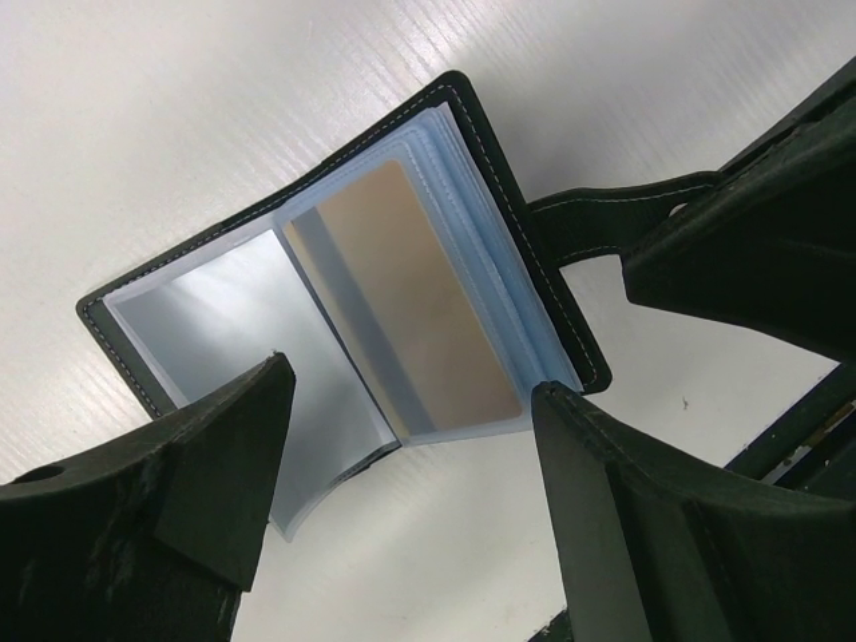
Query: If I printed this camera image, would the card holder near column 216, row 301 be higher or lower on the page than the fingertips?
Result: higher
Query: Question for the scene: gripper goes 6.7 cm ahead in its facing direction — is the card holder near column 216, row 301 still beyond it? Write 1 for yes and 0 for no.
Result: 0
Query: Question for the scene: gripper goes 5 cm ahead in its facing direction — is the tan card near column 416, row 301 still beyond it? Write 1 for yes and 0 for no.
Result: 0
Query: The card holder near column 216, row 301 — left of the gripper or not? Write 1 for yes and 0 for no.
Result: 1
